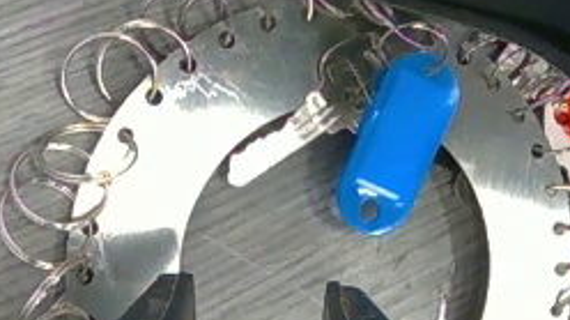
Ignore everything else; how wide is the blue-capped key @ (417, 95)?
Approximately 2.1 cm
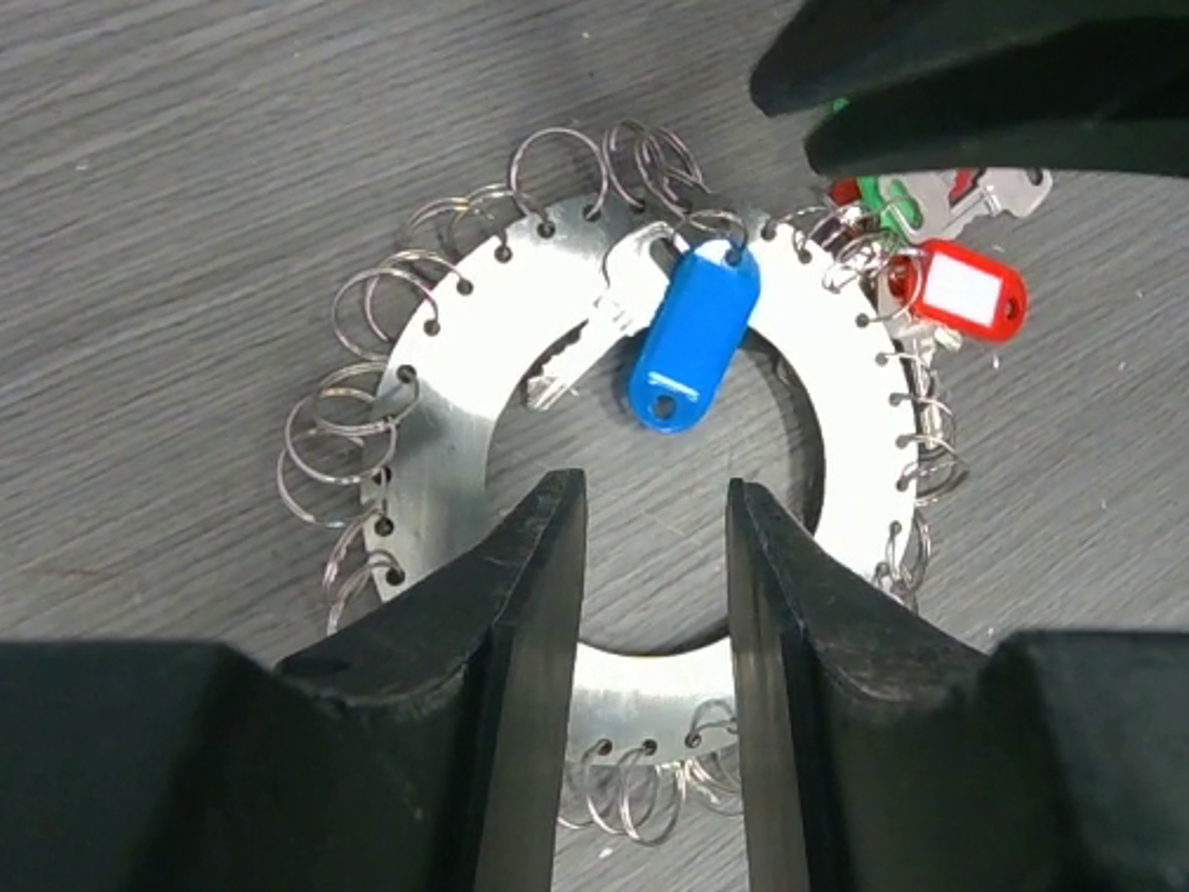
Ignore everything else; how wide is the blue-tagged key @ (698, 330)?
Approximately 2.1 cm
